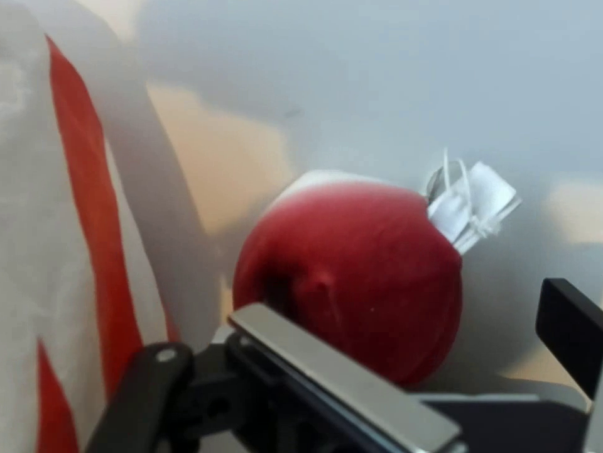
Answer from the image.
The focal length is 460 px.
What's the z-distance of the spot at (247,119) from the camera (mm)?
184 mm.
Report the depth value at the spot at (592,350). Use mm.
127 mm.
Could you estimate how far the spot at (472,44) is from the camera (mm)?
161 mm.
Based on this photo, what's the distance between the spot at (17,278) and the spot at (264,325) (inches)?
2.3 in.
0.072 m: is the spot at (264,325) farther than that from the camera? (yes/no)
Yes.
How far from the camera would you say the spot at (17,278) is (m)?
0.111 m.
